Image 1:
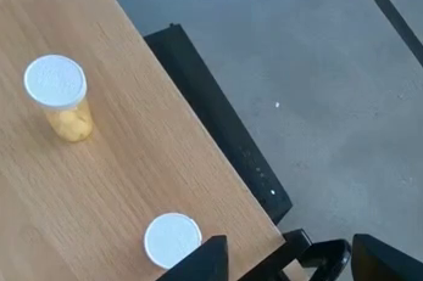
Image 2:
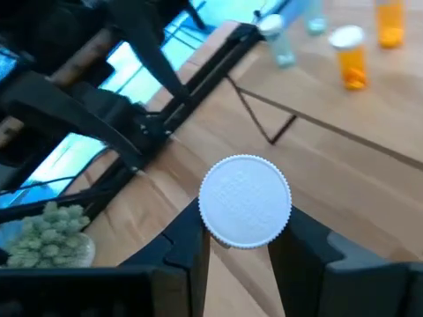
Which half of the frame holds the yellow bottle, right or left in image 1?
Left
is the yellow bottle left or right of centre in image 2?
Right
